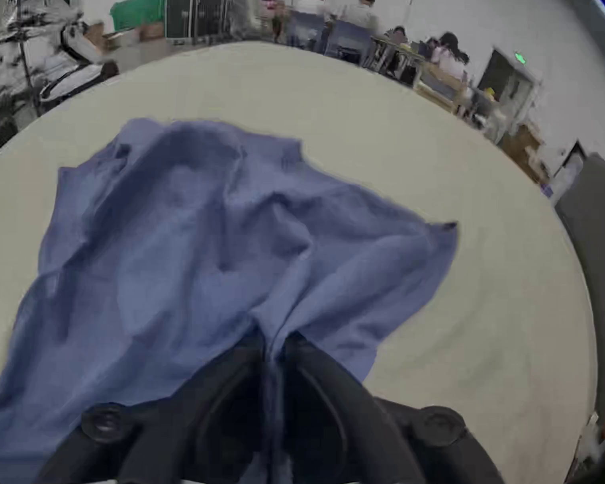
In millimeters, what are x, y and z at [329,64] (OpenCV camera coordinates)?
(131, -706, 725)

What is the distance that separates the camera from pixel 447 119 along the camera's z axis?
0.687m

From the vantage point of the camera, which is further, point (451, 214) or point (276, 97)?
point (276, 97)

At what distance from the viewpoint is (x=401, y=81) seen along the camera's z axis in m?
3.174

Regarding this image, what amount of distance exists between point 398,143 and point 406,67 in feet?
13.894

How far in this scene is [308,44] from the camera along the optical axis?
2.271m

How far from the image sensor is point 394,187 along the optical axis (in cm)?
26.7

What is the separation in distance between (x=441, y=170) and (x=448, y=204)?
4.03 inches

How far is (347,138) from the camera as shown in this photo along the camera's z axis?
12.25 inches

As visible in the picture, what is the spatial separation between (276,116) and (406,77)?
14.351ft

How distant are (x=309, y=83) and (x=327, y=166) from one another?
14.46 inches

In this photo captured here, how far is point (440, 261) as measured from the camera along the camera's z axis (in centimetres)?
16.7

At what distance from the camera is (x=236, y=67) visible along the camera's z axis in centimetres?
46.1

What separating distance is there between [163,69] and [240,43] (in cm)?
63.8

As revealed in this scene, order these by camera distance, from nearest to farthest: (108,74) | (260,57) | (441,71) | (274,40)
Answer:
(260,57), (108,74), (441,71), (274,40)

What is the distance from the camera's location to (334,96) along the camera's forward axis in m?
0.433

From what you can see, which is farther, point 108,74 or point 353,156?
point 108,74

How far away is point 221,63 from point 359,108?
16.18 inches

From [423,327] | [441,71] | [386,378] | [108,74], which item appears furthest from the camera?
[441,71]

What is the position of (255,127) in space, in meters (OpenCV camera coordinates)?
(-0.058, -0.151, 0.269)

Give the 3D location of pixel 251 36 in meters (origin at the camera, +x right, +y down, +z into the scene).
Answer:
(-0.641, -3.042, 2.367)

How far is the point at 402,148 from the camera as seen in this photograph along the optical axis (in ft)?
1.144

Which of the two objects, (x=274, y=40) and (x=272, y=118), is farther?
(x=274, y=40)
